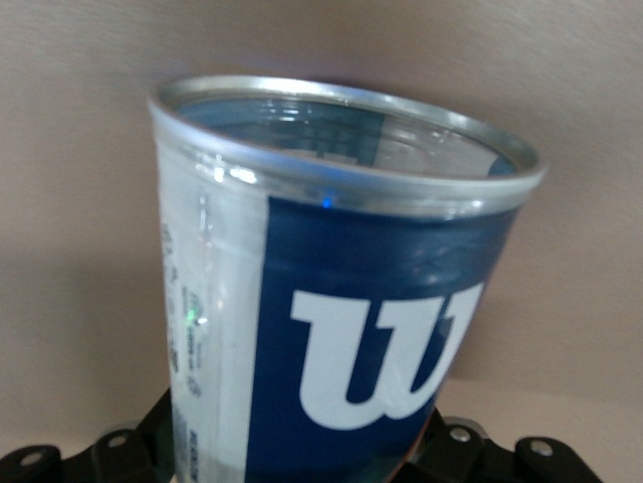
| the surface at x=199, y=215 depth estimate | 3.2 in. |
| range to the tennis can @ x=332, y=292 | 3.2 in. |
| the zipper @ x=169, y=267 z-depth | Not in view. |
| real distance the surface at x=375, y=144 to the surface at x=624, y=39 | 2.7 in. |
